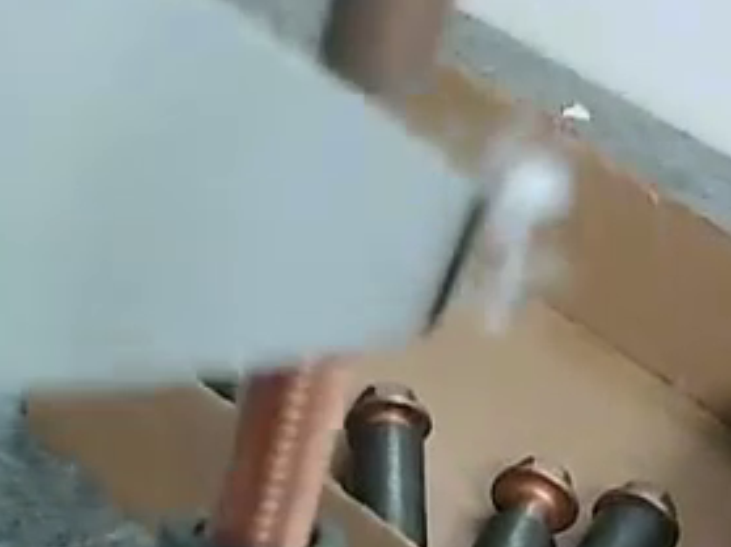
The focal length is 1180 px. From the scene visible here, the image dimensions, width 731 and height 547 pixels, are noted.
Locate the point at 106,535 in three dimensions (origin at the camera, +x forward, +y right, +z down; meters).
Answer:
(0.248, -0.056, 0.056)

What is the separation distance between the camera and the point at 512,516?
0.863 feet

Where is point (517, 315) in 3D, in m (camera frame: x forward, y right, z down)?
(0.347, 0.044, 0.012)

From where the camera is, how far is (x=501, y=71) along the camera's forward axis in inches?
18.50

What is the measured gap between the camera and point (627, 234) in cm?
32.9

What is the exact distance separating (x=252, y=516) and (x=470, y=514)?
18.5 centimetres

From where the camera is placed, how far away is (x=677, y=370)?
33.7 cm

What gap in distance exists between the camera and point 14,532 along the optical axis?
24.3 cm

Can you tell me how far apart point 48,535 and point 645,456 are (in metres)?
0.159

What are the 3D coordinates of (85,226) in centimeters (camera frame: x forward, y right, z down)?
(5.5, -1.3, -0.2)

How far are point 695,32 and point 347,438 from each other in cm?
25.0

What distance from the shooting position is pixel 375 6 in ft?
0.289

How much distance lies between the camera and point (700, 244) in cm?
32.0

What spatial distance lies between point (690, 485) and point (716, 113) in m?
0.197

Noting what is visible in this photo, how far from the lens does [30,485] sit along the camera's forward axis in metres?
0.253

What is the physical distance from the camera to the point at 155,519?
248 millimetres

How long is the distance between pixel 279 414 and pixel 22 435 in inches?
7.13
